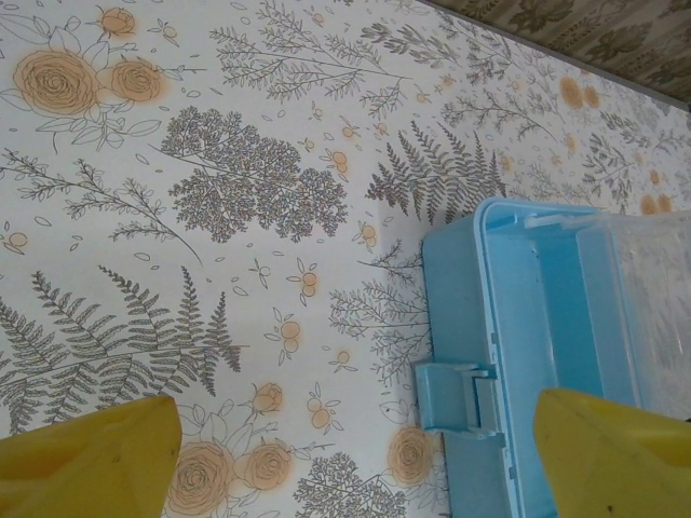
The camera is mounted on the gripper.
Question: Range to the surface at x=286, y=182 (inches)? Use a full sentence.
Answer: The camera sees the surface at x=286, y=182 at a depth of 11.6 inches.

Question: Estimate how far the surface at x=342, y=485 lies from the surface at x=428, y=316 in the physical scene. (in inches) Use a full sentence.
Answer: Measured point to point, the surface at x=428, y=316 and the surface at x=342, y=485 are 5.3 inches apart.

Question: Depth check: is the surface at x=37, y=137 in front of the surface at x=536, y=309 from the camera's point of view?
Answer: yes

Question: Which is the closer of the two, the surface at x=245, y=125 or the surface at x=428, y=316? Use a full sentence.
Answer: Between the surface at x=428, y=316 and the surface at x=245, y=125, the nearer to the camera turns out to be the surface at x=245, y=125.

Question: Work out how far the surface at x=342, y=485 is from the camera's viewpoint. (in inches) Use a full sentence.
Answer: The camera depth at the surface at x=342, y=485 is 10.8 inches.

